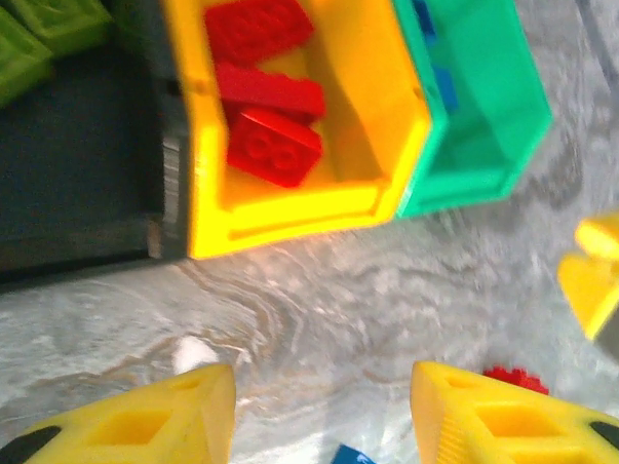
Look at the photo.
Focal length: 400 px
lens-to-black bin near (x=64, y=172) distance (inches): 7.5
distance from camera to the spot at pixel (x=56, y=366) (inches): 6.9
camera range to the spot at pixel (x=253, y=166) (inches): 8.8
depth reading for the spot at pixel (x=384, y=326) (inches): 10.3
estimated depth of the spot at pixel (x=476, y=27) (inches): 11.5
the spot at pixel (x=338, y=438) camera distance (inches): 9.1
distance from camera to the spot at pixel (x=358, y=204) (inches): 8.8
